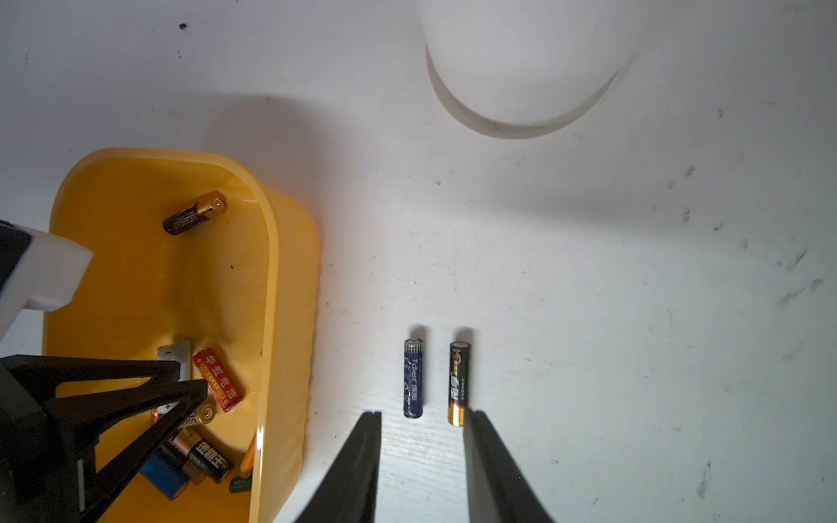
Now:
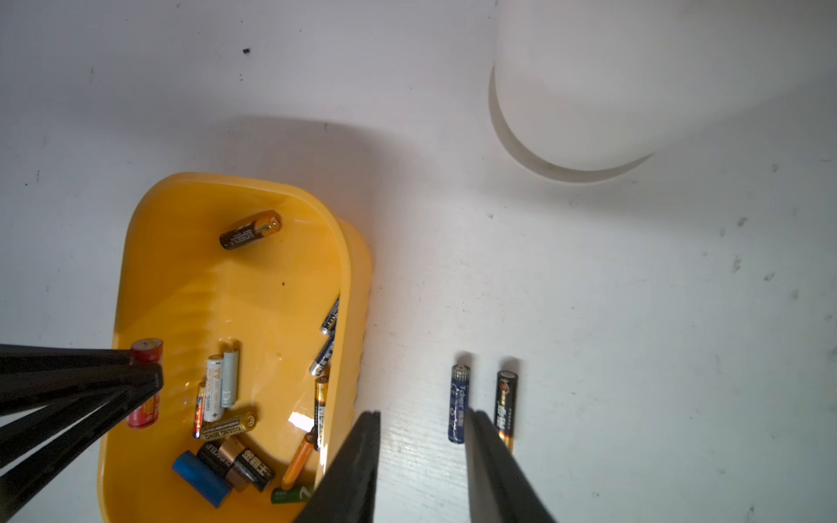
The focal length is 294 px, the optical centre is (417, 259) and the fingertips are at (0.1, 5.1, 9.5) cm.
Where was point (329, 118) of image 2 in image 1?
[270, 92]
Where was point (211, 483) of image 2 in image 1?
[166, 475]
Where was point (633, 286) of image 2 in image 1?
[584, 246]
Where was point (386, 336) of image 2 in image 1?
[339, 314]
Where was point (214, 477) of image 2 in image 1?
[170, 469]
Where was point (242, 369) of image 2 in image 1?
[195, 359]
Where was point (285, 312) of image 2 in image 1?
[236, 296]
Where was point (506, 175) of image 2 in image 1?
[451, 139]
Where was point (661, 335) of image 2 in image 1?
[614, 295]
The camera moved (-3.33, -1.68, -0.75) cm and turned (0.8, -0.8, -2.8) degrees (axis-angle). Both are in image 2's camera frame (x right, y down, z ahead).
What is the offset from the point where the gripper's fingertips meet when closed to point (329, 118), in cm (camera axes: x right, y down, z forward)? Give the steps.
In image 1: (270, 92)
Lens distortion: small
Without the rotation = (270, 92) rotated by (-0.8, 0.8, 2.8) degrees = (284, 92)
Parallax in x = 284 - 329 = -45 px
Pixels from centre = 284 - 417 = -133 px
Depth = (focal length * move right - pixels from centre * move ahead) / parallax = (294 * (-3.33) - (-133) * (-0.75)) / (-45) = (-979.02 - 99.75) / (-45) = -1078.77 / (-45) = 24.0 cm
Right of the camera ~ -7.2 cm
Down from the camera ~ -10.8 cm
Offset = (right, down, depth) - fingertips = (-7.2, -10.8, 24.0) - (0.1, 5.1, 9.5) = (-7.3, -15.9, 14.5) cm
If I closed now, would that point be between the fingertips? no
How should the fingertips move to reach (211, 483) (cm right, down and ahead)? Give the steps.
In image 1: (166, 475)
Lens distortion: small
Without the rotation = (166, 475) rotated by (-0.8, 0.8, 2.8) degrees = (160, 466)
Parallax in x = 160 - 211 = -51 px
Pixels from centre = 160 - 417 = -257 px
Depth = (focal length * move right - pixels from centre * move ahead) / parallax = (294 * (-3.33) - (-257) * (-0.75)) / (-51) = (-979.02 - 192.75) / (-51) = -1171.77 / (-51) = 23.0 cm
Right of the camera ~ -16.3 cm
Down from the camera ~ 16.5 cm
Offset = (right, down, depth) - fingertips = (-16.3, 16.5, 23.0) - (0.1, 5.1, 9.5) = (-16.4, 11.4, 13.5) cm
If I closed now, would that point be between the fingertips? no
